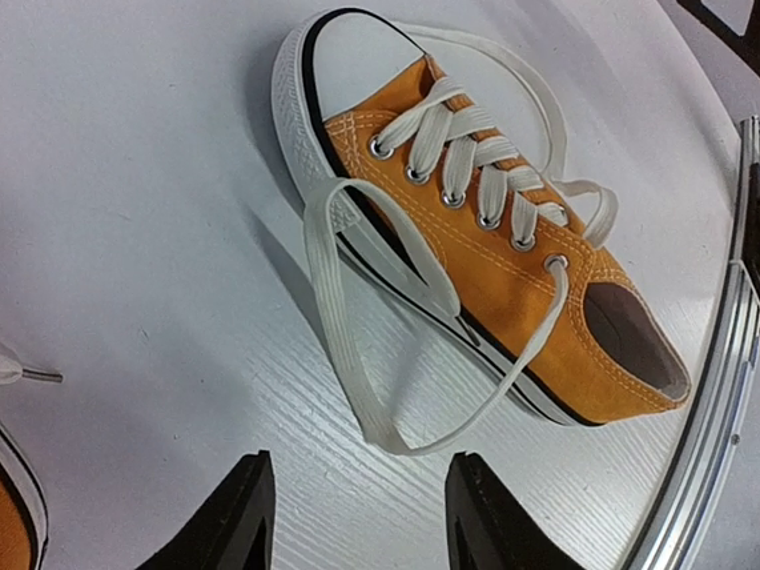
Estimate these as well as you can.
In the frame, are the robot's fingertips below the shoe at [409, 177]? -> yes
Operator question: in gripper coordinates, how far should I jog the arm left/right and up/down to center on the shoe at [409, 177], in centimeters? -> 1.6 centimeters to the right, then 3.5 centimeters up
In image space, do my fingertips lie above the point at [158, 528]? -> yes
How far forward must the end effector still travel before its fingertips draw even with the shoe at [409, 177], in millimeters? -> 104 millimeters
